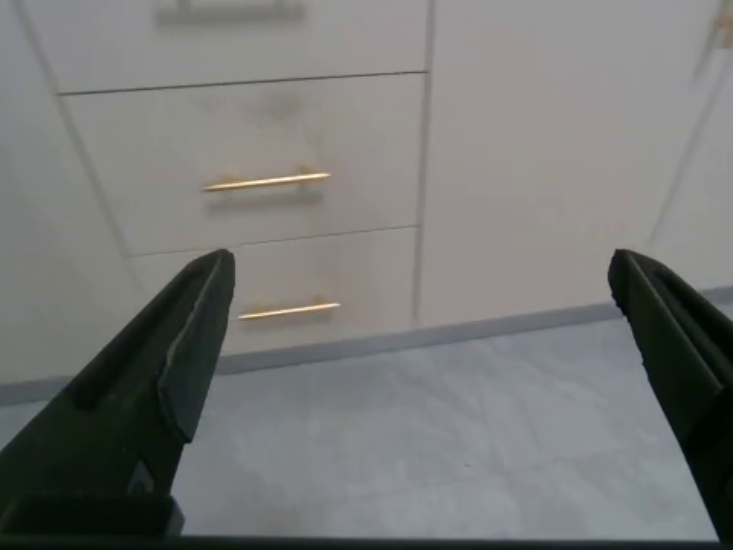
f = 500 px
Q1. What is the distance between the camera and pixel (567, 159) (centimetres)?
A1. 66.9 cm

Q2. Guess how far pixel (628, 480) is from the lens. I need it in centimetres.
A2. 75.0 cm

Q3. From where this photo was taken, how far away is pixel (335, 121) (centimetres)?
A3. 58.1 cm

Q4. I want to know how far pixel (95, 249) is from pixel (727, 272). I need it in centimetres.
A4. 104.2 cm

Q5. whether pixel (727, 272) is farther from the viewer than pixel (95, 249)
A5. yes

